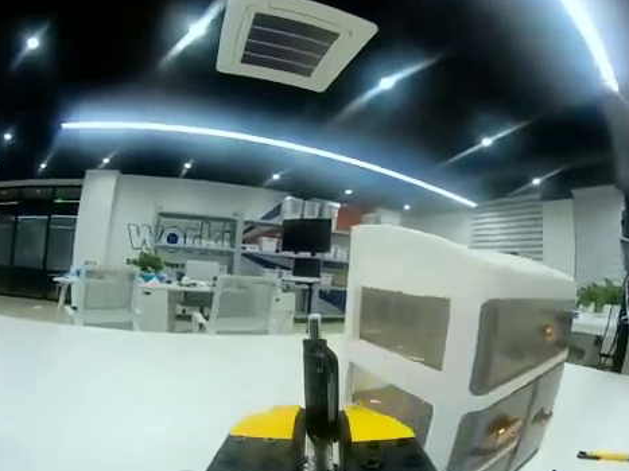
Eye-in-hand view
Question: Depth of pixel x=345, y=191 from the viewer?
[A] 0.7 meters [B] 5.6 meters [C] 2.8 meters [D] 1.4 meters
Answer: [B]

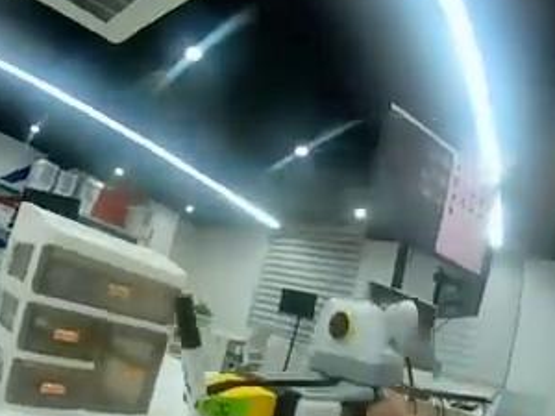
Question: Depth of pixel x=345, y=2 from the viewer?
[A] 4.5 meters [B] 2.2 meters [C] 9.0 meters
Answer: [B]

